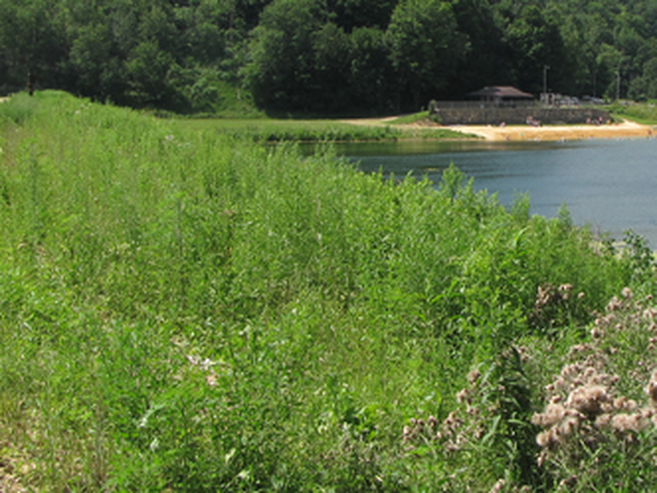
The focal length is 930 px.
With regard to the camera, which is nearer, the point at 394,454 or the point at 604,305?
the point at 394,454

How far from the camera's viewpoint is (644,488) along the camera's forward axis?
147 inches

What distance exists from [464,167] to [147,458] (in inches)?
1591

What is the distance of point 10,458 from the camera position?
4.99 metres

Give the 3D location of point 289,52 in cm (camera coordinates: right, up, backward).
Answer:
(-304, 1659, -8104)

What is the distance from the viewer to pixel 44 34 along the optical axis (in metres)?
69.7

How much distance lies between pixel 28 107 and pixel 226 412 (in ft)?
68.7

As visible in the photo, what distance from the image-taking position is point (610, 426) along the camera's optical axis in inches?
145

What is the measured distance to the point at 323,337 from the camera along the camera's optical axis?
695 centimetres

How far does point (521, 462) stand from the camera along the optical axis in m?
4.87

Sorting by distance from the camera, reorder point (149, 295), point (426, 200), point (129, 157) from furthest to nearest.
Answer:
point (129, 157), point (426, 200), point (149, 295)

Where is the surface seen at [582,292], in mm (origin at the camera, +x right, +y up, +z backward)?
(2420, -444, -8640)

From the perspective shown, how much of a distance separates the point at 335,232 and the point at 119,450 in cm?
495

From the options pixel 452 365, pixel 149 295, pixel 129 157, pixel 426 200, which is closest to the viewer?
pixel 452 365

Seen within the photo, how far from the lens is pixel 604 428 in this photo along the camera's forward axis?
3.73 meters

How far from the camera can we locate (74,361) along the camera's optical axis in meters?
5.43

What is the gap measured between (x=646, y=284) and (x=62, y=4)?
6952 centimetres

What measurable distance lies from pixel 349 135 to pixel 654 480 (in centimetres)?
6293

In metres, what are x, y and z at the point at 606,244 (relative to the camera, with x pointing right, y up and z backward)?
(3.57, 0.01, -11.58)

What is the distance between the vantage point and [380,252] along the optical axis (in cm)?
845

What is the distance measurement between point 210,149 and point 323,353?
8.84 meters

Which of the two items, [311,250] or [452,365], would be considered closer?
[452,365]

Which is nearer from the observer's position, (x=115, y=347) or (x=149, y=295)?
(x=115, y=347)
